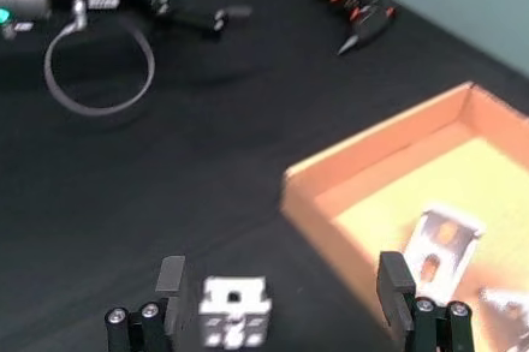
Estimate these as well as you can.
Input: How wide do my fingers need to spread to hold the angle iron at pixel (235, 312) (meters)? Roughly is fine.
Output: 0.04 m
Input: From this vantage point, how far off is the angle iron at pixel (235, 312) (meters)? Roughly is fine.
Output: 0.24 m
